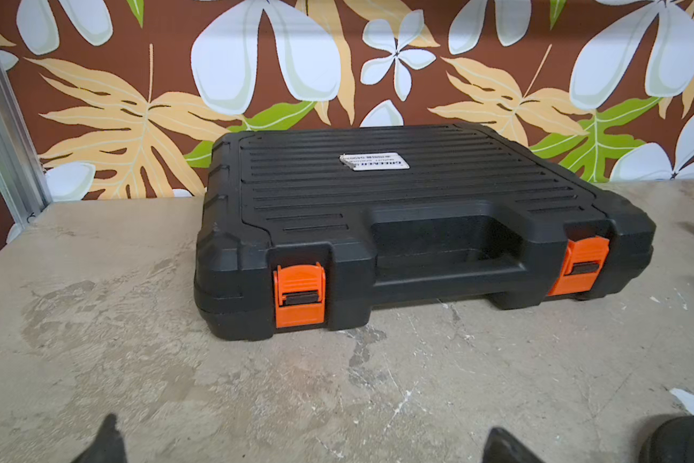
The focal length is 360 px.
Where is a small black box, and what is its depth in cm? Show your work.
Position in the image: (478, 222)
Edges: (197, 238), (650, 219)
Size in pixels = √((650 - 197)² + (238 - 219)²) = 453 px
Physical size ≈ 35.2 cm
Distance from the camera = focal length · physical size / size in pixels = 360 · 35.2 / 453 = 28.0 cm
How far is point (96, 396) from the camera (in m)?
0.239
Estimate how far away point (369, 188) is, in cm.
31.8
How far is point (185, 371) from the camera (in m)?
0.257
